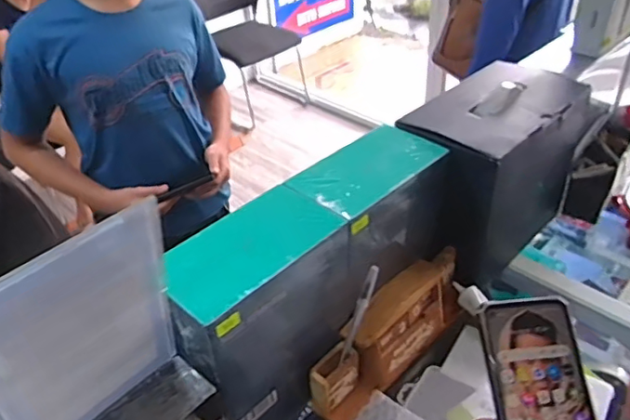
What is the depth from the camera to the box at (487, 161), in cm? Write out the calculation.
Opposite edges: (445, 196), (602, 109)
Physical size across the line of sight: about 22.9 cm
Size in the image = sqrt((602 - 445)^2 + (196 - 109)^2) = 179 px
Focal length: about 560 px
Depth = focal length * physical size / size in the image = 560 * 22.9 / 179 = 71.6 cm
